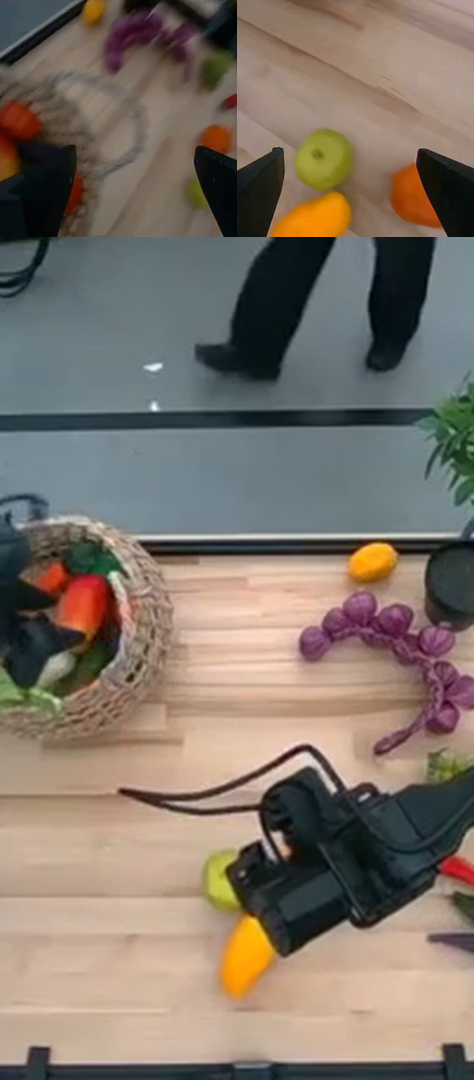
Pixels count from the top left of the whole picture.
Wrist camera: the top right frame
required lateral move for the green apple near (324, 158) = left
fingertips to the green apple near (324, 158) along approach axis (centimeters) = 12.0
